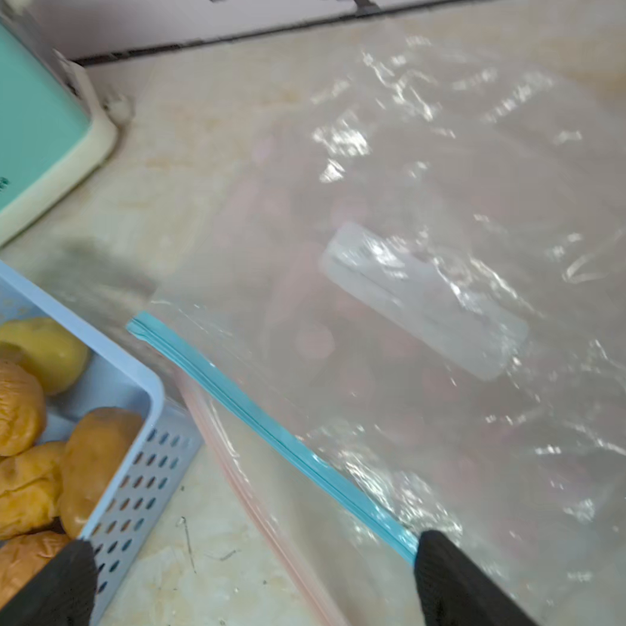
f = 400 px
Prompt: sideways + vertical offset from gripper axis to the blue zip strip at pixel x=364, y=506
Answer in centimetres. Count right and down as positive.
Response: 6.4, 11.1

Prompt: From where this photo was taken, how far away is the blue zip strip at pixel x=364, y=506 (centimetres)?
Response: 24.5

